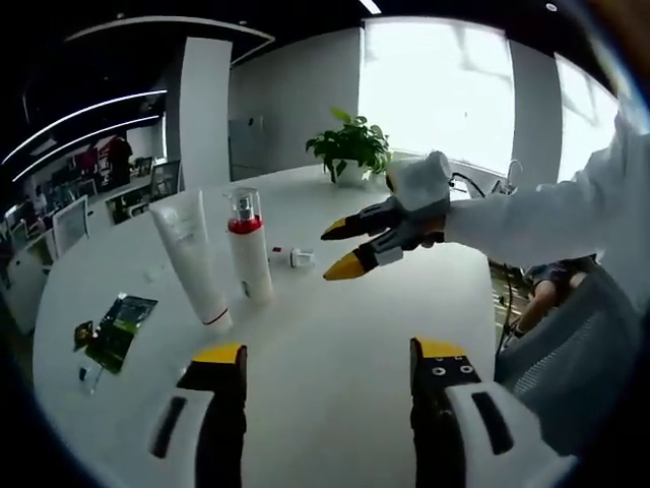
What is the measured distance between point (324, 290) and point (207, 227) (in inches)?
16.22

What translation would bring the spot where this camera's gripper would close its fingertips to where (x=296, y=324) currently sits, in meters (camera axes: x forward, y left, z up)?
(0.147, 0.041, -0.057)

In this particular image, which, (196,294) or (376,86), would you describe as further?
(376,86)

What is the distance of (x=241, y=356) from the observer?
90 mm

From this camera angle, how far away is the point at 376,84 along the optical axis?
1939 millimetres

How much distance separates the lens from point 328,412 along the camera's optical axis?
0.546ft

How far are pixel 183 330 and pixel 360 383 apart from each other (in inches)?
9.66

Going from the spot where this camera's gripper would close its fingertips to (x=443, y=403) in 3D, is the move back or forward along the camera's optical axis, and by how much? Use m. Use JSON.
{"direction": "back", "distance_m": 0.073}

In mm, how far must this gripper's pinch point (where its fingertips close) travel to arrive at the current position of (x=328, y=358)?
132

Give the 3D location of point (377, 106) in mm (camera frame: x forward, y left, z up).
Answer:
(2059, -558, 1587)

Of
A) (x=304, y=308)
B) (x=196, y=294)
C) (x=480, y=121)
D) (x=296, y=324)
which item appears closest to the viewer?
(x=196, y=294)

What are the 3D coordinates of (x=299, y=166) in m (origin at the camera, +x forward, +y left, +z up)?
(2.737, 0.399, 1.048)

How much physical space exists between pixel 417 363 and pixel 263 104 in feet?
11.291

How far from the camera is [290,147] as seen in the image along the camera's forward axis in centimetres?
268.3

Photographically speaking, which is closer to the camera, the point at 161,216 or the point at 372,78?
the point at 161,216

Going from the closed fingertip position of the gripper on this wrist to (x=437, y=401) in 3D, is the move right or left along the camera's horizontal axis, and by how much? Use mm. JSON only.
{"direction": "right", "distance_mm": 40}

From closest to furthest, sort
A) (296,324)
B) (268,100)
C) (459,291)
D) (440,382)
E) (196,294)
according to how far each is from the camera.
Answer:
(440,382) < (196,294) < (296,324) < (459,291) < (268,100)

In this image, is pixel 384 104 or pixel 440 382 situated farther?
pixel 384 104

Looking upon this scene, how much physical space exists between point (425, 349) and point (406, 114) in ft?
8.226

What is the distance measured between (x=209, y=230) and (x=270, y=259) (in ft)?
0.821

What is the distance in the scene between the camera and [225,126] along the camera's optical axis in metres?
2.291

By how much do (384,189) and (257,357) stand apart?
2.910 ft

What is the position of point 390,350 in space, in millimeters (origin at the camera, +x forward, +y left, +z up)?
(236, -77, -131)

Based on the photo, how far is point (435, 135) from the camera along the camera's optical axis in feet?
6.195

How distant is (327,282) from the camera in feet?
1.168

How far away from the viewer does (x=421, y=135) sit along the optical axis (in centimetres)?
196.6

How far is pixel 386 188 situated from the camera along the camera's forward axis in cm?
94.1
